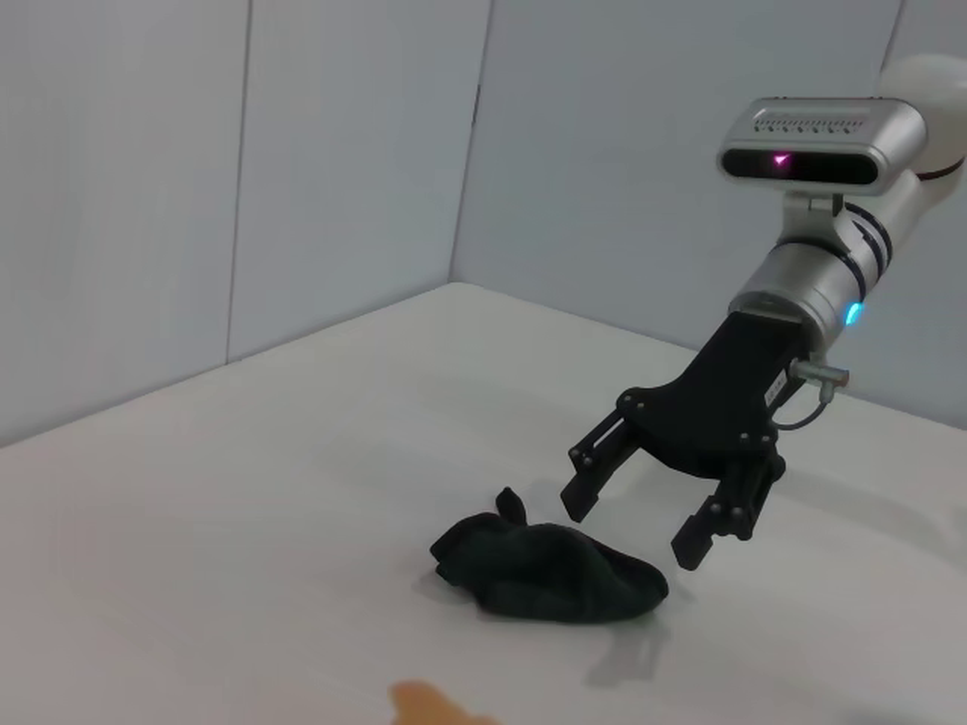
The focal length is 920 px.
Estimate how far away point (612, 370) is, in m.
0.882
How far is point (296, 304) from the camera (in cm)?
80.5
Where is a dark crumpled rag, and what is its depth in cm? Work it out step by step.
Pixel: (544, 574)
Endpoints: (454, 526), (626, 620)
Span in the image = √((626 - 454)² + (620 - 526)²) = 196 px
Physical span ≈ 11.0 cm
Depth = focal length × physical span / span in the image = 920 × 11.0 / 196 = 51.6 cm
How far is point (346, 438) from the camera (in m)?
0.658
